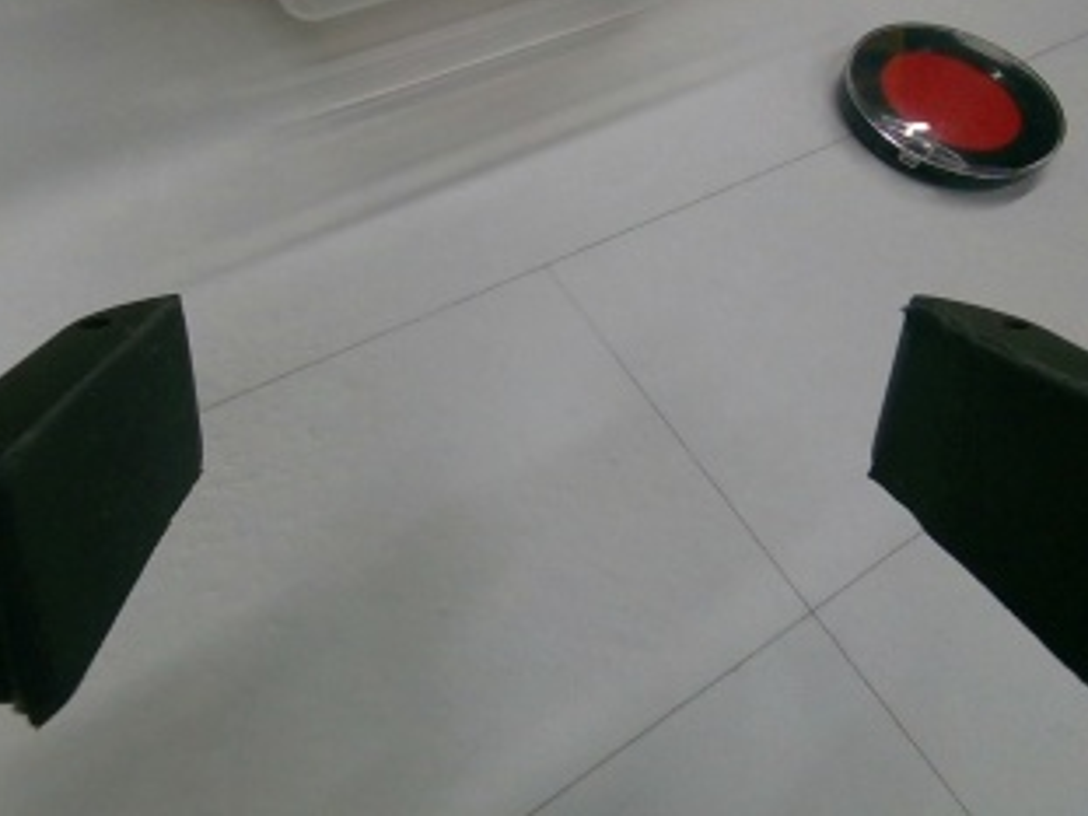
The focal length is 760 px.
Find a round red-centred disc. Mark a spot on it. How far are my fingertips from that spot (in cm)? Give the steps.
Where the fingertips would meet: at (523, 363), depth: about 10.8 cm
Round red-centred disc: at (939, 89), depth: about 21.5 cm
Ahead = object depth - fingertip depth = 21.5 - 10.8 = 10.7 cm
Right of the fingertips: about 12.4 cm
Down from the fingertips: about -8.3 cm
Distance = sqrt(ahead^2 + right^2 + down^2) = sqrt(10.7^2 + 12.4^2 + (-8.3)^2) = 18.4 cm
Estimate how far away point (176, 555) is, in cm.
13.5
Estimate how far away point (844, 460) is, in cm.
15.9
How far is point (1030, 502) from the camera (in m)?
0.075
